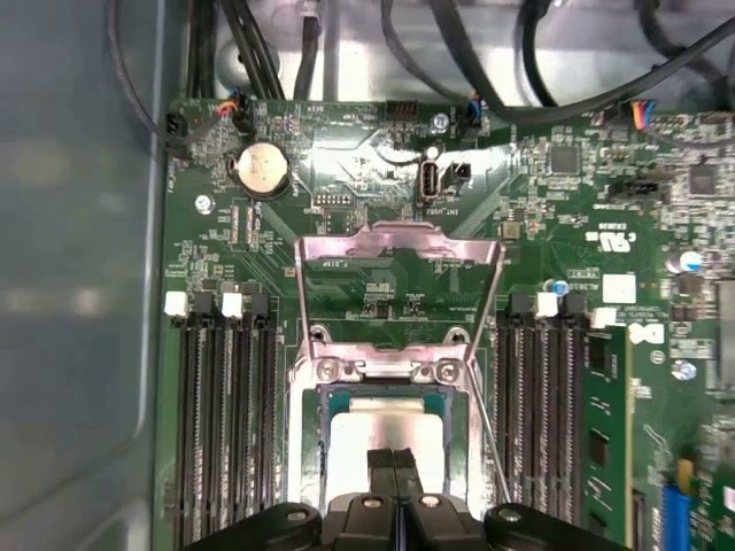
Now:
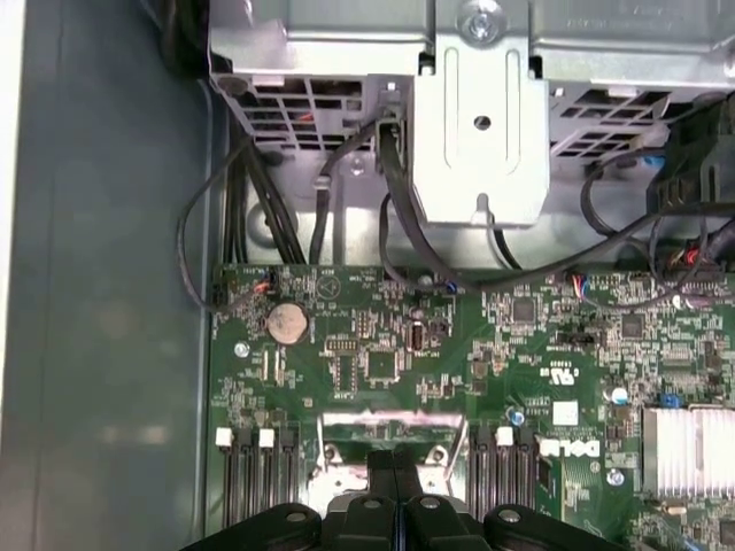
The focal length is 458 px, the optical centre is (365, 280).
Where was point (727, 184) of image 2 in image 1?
out of view
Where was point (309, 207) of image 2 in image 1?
[294, 45]
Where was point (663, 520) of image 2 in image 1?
out of view
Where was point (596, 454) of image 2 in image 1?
[659, 340]
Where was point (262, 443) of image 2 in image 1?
[227, 311]
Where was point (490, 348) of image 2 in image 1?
[523, 205]
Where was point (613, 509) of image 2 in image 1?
[681, 410]
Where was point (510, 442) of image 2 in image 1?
[553, 312]
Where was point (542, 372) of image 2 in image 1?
[589, 236]
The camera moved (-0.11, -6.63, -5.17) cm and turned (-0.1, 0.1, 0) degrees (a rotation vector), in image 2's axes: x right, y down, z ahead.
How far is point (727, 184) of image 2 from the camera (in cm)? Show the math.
In image 1: out of view, so can't triangulate
Depth ≈ 16.6 cm
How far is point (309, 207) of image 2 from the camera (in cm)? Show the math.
In image 1: (294, 45)
Lens distortion: small
With the camera's turn undone = (294, 45) rotated by (0.1, -0.1, 0) degrees = (293, 44)
Shift in y = 44 − 207 = -163 px
Pixels from centre = 44 − 280 = -236 px
Depth = (focal length × move down − pixels from centre × move ahead) ÷ shift = (458 × (-6.63) − (-236) × (-5.17)) ÷ (-163) = (-3036.54 − 1220.12) ÷ (-163) = -4256.66 ÷ (-163) = 26.1 cm
